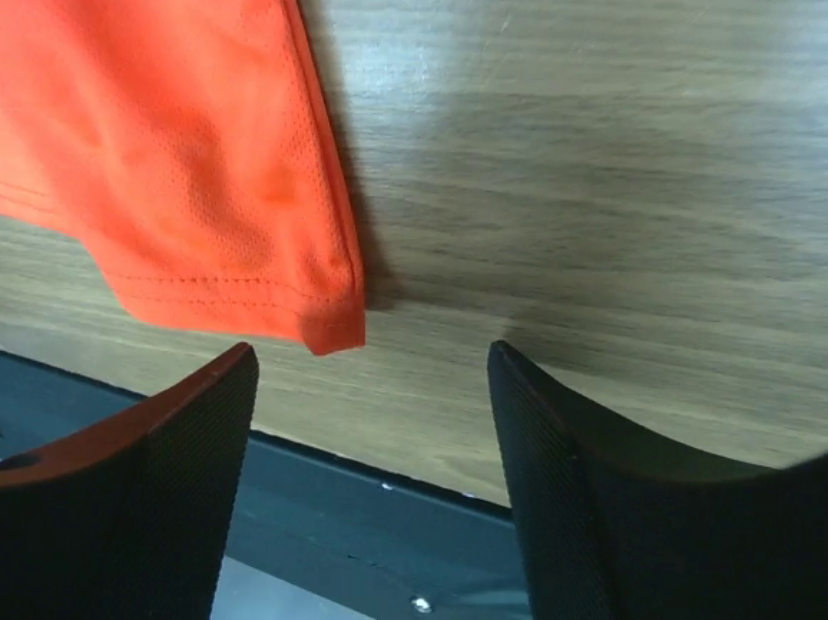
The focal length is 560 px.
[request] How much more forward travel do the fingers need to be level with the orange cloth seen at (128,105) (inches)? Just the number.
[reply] 1.9
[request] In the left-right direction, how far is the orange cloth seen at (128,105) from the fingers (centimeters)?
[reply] 6.3 left
